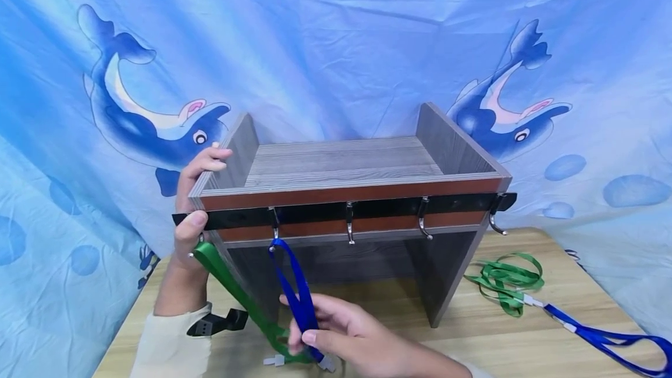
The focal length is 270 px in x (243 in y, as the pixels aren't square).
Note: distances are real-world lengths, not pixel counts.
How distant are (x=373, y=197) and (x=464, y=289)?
1.488 ft

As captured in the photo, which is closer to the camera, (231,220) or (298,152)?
(231,220)

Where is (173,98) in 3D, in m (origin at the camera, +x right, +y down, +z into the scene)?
(-0.263, -0.162, 0.439)

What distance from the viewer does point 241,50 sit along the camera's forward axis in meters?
0.41

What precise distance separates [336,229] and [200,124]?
13.48 inches

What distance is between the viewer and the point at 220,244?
30.7 centimetres

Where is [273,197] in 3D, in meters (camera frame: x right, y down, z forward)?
(-0.061, 0.009, 0.266)

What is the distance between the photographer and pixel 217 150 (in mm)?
313

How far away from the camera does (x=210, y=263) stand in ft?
0.92

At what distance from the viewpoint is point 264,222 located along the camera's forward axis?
284 mm

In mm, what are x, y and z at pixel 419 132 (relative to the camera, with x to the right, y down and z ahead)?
(155, -116, 501)

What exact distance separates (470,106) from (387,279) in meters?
0.43

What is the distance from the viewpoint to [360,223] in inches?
13.72

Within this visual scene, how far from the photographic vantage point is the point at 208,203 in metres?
0.27

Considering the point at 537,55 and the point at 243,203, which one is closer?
the point at 243,203

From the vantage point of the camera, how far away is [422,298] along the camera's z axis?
56.2cm

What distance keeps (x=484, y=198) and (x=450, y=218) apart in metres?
0.13

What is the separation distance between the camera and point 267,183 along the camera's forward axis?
1.312 feet

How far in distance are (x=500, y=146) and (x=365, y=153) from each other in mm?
287

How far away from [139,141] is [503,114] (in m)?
0.65
